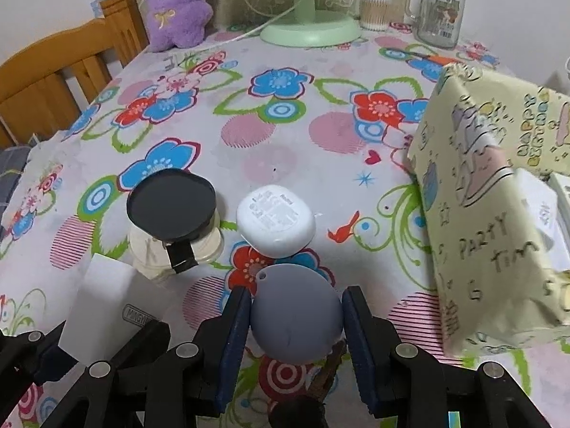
### Vertical direction only, in the image: which way is the black-lidded cream tub at [172, 206] from the grey-blue round case at [296, 314], up or down?
A. down
B. up
B.

### In the picture, would the black-lidded cream tub at [172, 206] be moved right or left to get to the white oval case at [276, 218]?
A. left
B. right
B.

### With the charger block at [107, 295] as the reference, is the white oval case at [276, 218] to its left or right in the image?
A. left
B. right
B.

### Hey, can you tell me whether the black-lidded cream tub at [172, 206] is closer to the camera or farther from it than the grey-blue round case at [296, 314]?
A. farther
B. closer
A.

